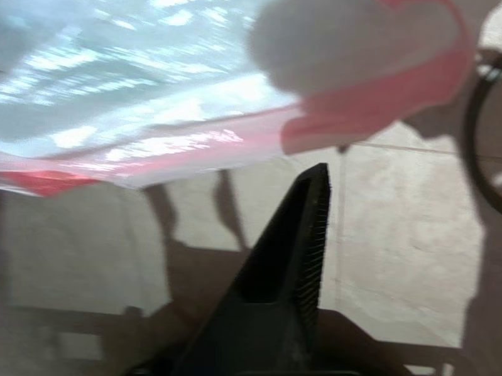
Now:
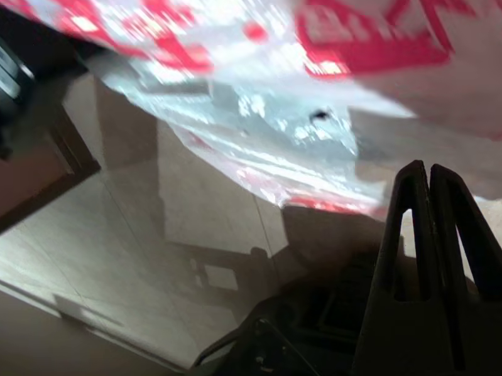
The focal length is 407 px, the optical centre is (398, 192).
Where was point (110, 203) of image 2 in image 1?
out of view
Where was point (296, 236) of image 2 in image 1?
[181, 291]
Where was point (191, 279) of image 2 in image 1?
[39, 351]
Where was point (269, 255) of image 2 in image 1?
[146, 314]
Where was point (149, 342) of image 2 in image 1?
out of view
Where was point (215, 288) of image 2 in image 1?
[71, 360]
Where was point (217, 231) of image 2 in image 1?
[83, 290]
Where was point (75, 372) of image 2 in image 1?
out of view
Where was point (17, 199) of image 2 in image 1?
out of view
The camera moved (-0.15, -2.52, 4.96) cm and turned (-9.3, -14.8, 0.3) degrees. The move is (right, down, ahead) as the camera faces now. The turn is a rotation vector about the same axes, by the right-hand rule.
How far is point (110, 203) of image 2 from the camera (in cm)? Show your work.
Match in image 1: out of view, so can't triangulate
Depth ≈ 73.3 cm
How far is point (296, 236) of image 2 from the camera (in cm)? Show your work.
Match in image 1: (181, 291)
Lens distortion: small
With the camera's turn undone = (181, 291) rotated by (9.3, 14.8, -0.3) degrees = (306, 218)
Parallax in y = 218 - 236 = -18 px
Pixels from centre = 218 - 192 = 26 px
Depth = (focal length · move down - pixels from centre · move ahead) / parallax = (407 · (-2.52) - 26 · 4.96) / (-18) = (-1025.64 - 128.96) / (-18) = -1154.6 / (-18) = 64.1 cm
